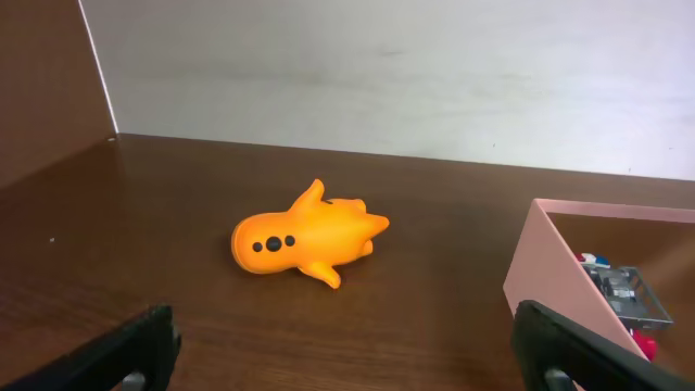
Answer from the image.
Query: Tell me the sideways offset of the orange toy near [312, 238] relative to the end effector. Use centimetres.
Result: left by 3.3 cm
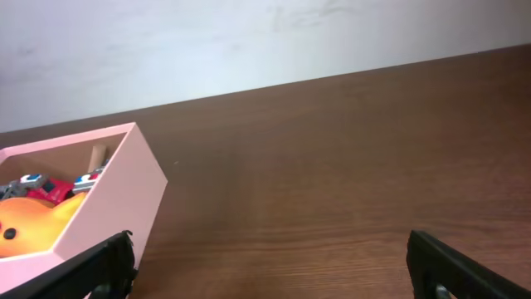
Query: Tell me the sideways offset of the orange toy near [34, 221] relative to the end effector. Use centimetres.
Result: left by 22.2 cm
